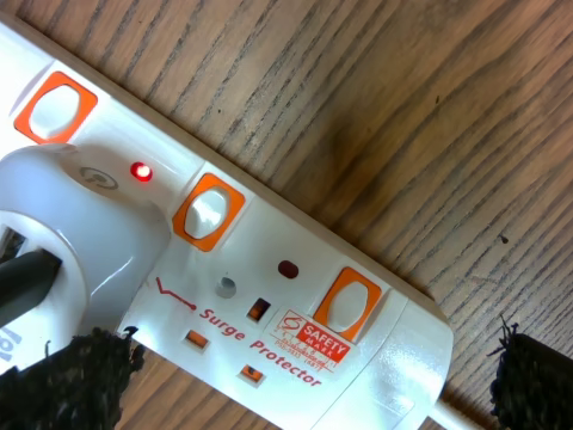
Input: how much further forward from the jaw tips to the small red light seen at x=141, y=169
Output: 1.6 inches.
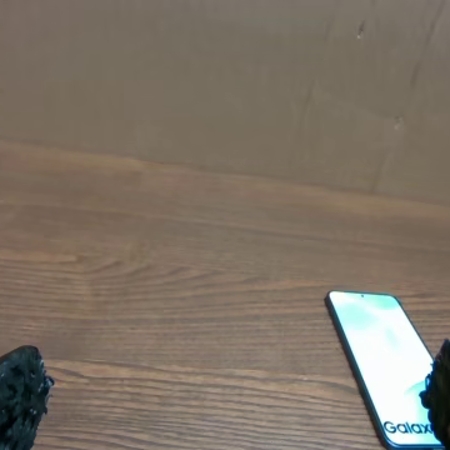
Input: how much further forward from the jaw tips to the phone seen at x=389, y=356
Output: 7.2 inches.
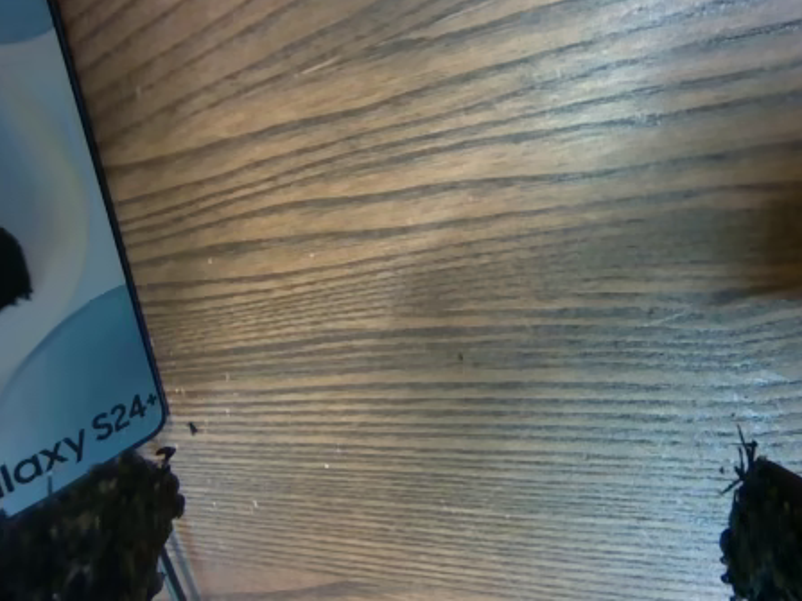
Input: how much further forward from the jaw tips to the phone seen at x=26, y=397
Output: 2.8 inches.
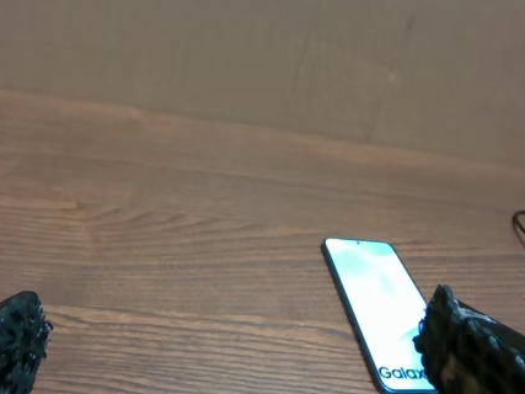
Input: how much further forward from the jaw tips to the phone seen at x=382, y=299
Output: 7.3 inches.
